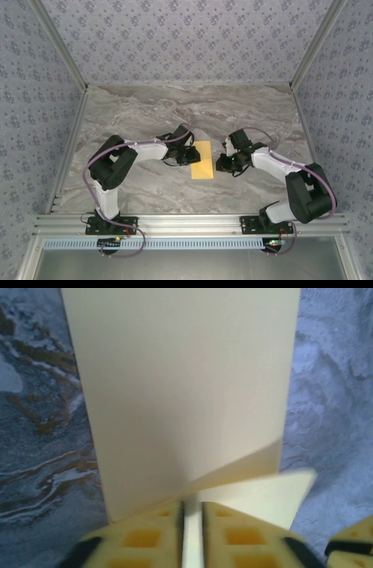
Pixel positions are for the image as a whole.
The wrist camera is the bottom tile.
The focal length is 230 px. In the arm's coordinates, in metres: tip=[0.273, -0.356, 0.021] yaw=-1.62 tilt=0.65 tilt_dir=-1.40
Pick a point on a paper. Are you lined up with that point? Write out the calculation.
Paper: at (180, 387)
Spot straight below the gripper: (184, 507)
Offset right in the picture ≈ -0.002 m
Offset up in the picture ≈ 0.051 m
Picture right, in the arm's axes = (cos(yaw), sin(yaw)) = (cos(-1.62), sin(-1.62)) = (-0.049, -0.999)
Picture up, in the arm's axes = (-sin(yaw), cos(yaw)) = (0.999, -0.049)
Move = offset right × picture right + offset up × picture up = -0.002 × (-0.049, -0.999) + 0.051 × (0.999, -0.049) = (0.051, -0.001) m
New position = tip + move = (0.273, -0.356) + (0.051, -0.001) = (0.324, -0.357) m
Distance to move = √(0.051² + (-0.001)²) = 0.051 m
Lined up (within 0.02 m)? 0.051 ≥ 0.02, so no
